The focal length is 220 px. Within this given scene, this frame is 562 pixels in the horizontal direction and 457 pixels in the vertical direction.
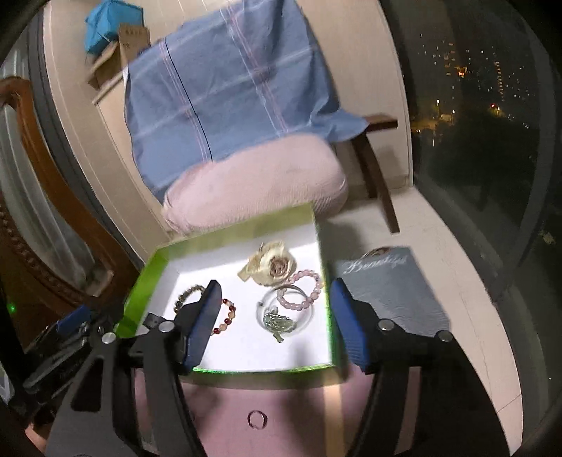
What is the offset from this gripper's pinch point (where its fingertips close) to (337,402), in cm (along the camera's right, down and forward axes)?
(5.1, 11.8, 1.1)

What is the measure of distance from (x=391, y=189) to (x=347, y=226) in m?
0.366

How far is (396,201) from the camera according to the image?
97.8cm

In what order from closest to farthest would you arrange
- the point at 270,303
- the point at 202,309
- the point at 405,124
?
the point at 202,309 < the point at 270,303 < the point at 405,124

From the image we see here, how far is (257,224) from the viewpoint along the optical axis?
297 millimetres

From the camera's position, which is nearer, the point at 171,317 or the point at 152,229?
the point at 171,317

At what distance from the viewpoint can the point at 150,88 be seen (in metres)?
0.720

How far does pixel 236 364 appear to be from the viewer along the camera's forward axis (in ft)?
0.669

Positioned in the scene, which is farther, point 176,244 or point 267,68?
point 267,68

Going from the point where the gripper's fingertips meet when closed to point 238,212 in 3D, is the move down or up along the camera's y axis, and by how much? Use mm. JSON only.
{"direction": "up", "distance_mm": 60}

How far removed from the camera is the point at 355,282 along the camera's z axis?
9.22 inches

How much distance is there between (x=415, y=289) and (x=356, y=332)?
0.610 feet

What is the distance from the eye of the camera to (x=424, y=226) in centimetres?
79.3

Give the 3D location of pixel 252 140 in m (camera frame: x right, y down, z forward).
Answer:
(-0.104, -0.360, 0.834)

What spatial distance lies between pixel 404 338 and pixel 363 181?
1.067m

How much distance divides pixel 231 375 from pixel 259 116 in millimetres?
891

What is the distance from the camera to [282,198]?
0.307 meters

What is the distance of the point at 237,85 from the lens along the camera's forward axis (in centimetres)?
74.5

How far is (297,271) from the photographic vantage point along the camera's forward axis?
284mm

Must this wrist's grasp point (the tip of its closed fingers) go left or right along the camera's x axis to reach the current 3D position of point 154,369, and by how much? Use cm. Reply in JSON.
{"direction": "left", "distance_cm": 4.1}

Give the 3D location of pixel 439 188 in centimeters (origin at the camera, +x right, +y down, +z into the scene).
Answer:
(73.3, -18.1, 76.6)

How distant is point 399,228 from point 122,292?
38.18 inches

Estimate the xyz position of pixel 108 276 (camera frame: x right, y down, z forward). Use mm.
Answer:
(-280, 79, 269)

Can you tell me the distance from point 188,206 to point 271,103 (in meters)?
0.628

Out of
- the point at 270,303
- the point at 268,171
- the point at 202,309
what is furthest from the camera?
the point at 268,171

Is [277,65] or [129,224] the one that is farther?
[129,224]

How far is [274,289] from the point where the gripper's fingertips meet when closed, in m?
0.150
